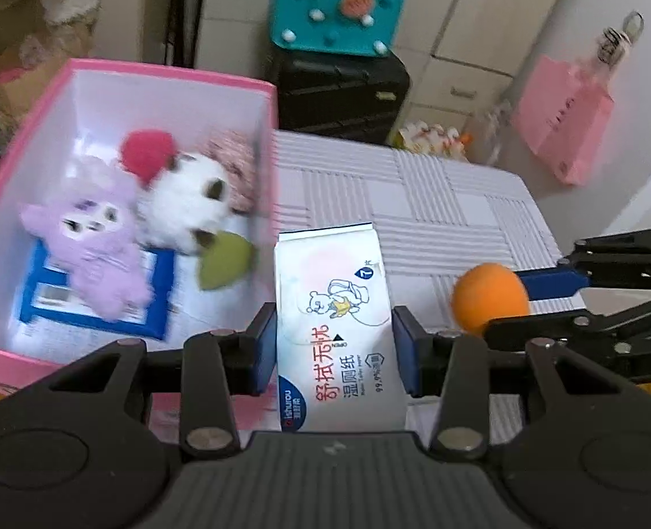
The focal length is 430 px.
Distance from the blue-framed card at pixel 160,293 to the striped tabletop at pixel 442,206? (in m) Just the number. -> 0.348
Let me know the depth of the spot at 470,220. (in m) Just the number. -> 0.510
Which is closer to the camera if you compare the striped tabletop at pixel 442,206 and the blue-framed card at pixel 160,293? -> blue-framed card
Which one is farther, camera-wise: the black case at pixel 339,102 or the white wipes pack at pixel 336,320? -> black case
The orange sponge at pixel 491,297 — depth? (in m) Just the number. -> 0.203
Can you measure the white wipes pack at pixel 336,320 to the black case at pixel 339,102? (in m) Just the number. -> 0.931
